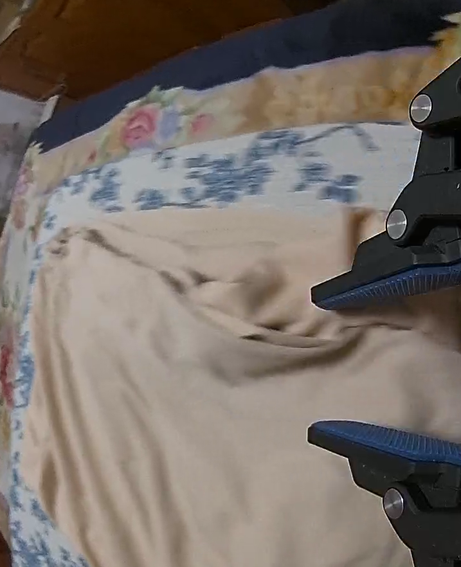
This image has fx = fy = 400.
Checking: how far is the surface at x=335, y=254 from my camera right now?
15.0 centimeters
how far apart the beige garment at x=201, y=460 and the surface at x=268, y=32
69.8 centimeters
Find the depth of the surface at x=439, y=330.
12.2 centimeters
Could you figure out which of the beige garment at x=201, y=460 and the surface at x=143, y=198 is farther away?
the surface at x=143, y=198
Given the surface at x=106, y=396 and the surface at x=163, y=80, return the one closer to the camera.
the surface at x=106, y=396
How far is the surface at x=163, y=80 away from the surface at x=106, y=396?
76.9 centimeters
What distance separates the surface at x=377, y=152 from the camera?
17.1 centimeters
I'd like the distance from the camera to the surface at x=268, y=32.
60.8 centimeters
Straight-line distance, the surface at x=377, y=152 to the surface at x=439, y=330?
9.2 centimeters
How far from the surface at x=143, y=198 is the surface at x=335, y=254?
17.0 centimeters
